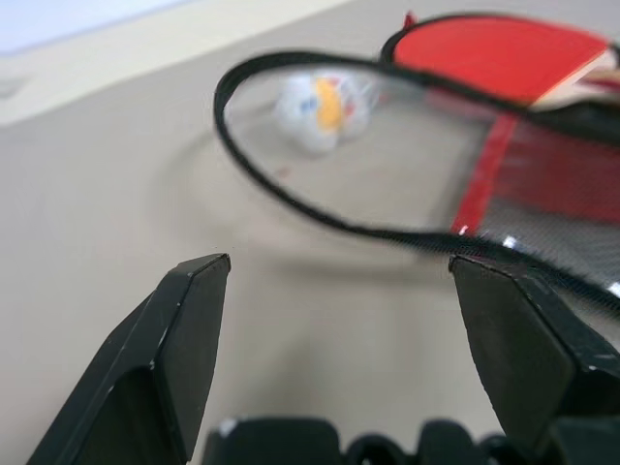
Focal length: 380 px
[INFO] deeper of the spot at (206, 373) and the spot at (450, 195): the spot at (450, 195)
[INFO] the spot at (523, 440) depth: 6.9cm
[INFO] range to the spot at (325, 433): 5.4cm
